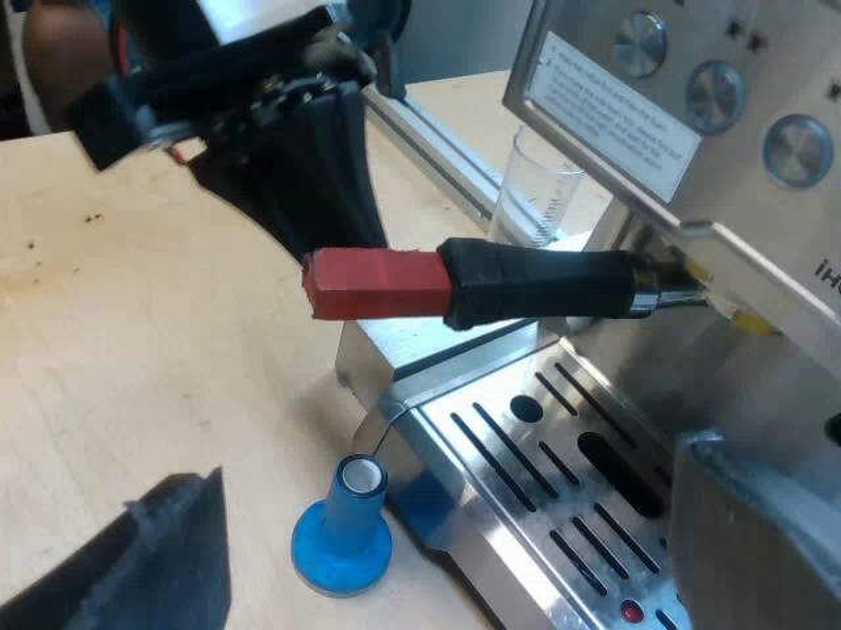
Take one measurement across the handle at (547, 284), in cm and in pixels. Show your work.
Real size ≈ 14.5 cm
Endpoints: (302, 284), (701, 284)
Apparent size = 701 - 302 = 399 px
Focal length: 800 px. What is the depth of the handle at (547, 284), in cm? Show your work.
Depth = focal length × real size / apparent size = 800 × 14.5 / 399 = 29.1 cm
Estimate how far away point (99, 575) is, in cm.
7.7
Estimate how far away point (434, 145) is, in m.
0.658
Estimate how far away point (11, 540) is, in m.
0.377
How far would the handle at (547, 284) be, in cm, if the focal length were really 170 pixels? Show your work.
Depth = focal length × real size / apparent size = 170 × 14.5 / 399 = 6.2 cm
